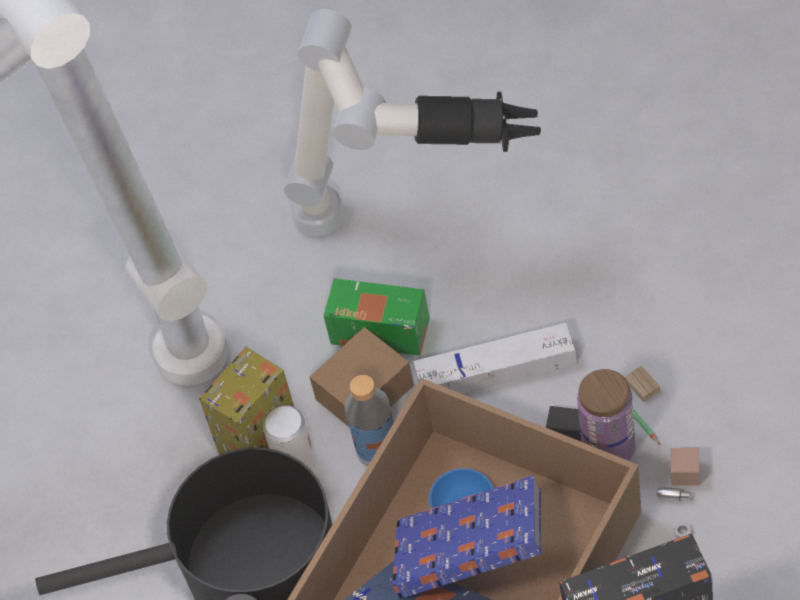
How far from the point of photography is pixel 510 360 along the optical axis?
3.183 m

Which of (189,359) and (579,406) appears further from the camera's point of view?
(189,359)

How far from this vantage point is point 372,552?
3.093 metres

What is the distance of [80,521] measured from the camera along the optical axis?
10.397ft

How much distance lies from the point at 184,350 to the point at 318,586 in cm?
40.7

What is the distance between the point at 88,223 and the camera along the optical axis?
11.251 ft

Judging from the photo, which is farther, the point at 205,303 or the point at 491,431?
the point at 205,303

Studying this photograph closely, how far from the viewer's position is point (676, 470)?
307.0 cm

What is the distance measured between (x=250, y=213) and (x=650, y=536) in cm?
74.7

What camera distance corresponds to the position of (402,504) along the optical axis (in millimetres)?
3125

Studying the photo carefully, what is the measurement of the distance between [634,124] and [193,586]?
0.921m

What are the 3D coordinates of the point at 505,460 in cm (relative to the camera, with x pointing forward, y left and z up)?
(314.1, -13.5, -20.5)

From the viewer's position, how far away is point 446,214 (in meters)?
3.368

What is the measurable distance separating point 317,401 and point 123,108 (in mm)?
587

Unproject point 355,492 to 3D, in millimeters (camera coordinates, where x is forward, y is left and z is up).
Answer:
(3008, 54, -235)

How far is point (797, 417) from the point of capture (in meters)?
3.133

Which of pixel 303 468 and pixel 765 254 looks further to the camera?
pixel 765 254
